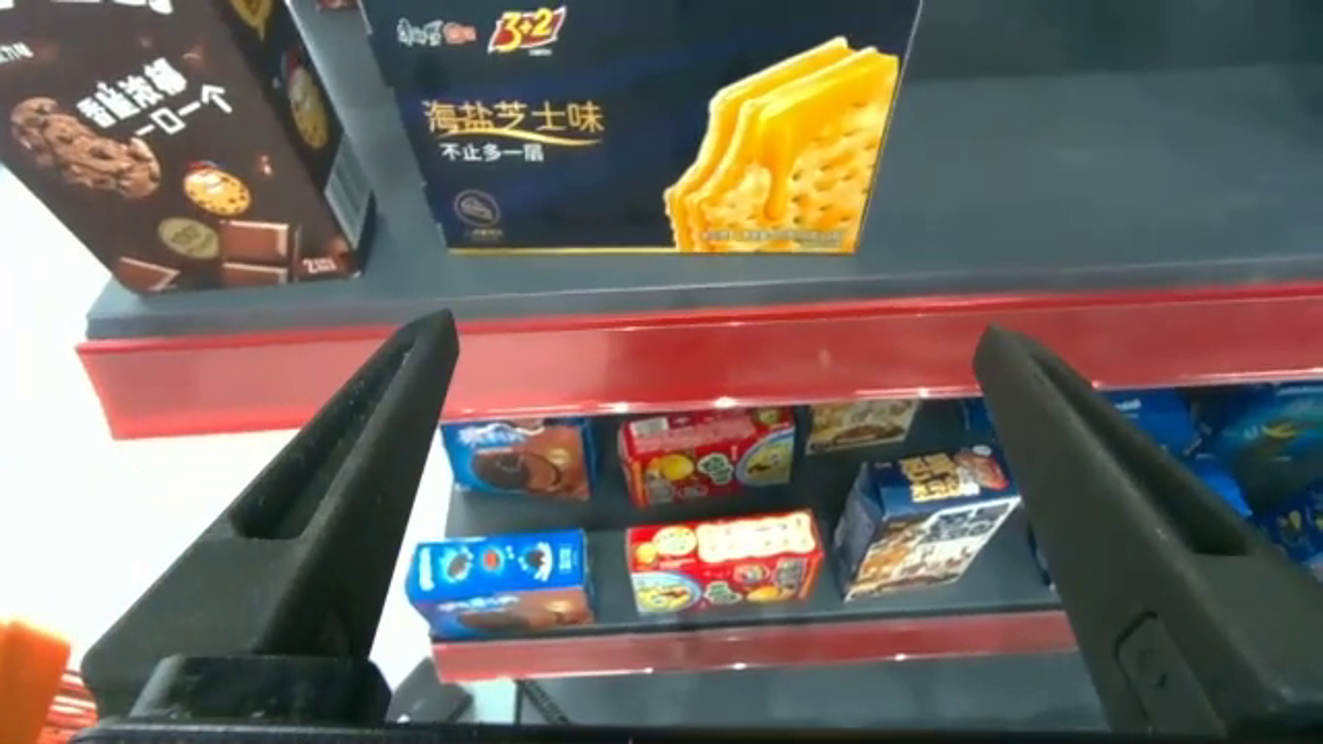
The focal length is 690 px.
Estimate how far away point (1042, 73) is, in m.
0.336
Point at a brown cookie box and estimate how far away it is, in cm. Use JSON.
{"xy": [172, 141], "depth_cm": 19.7}
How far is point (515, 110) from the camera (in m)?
0.205
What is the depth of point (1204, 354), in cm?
25.7
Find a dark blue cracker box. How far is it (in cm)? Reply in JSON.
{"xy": [575, 100], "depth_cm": 20.1}
